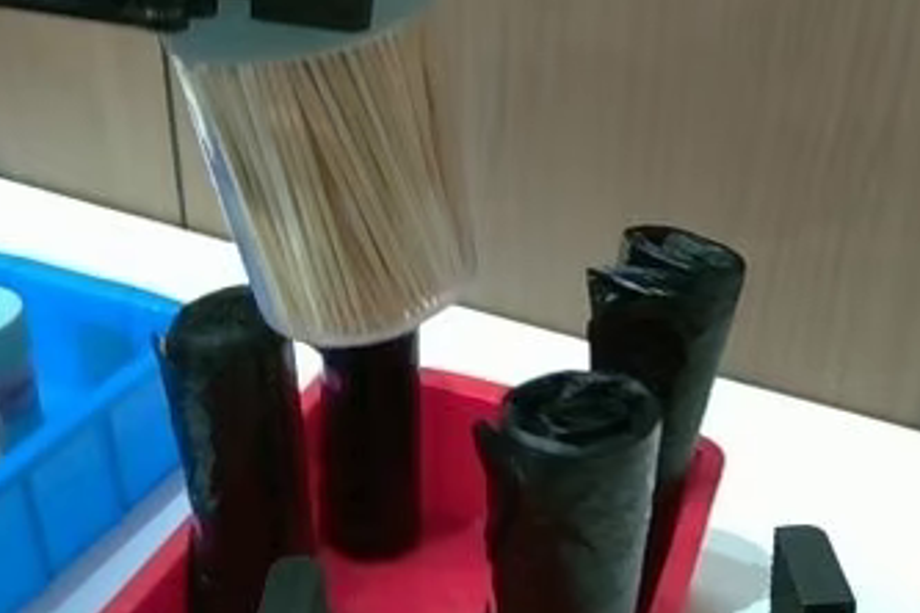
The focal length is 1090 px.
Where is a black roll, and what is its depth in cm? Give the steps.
Location: (227, 363)
Opposite edges: (187, 486), (302, 475)
Size in the image = √((302 - 187)² + (486 - 475)²) = 116 px
Real size ≈ 3.7 cm
Depth = focal length · real size / size in the image = 1090 · 3.7 / 116 = 34.8 cm
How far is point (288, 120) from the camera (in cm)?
18.4
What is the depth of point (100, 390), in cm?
46.1
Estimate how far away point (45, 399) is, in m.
0.558
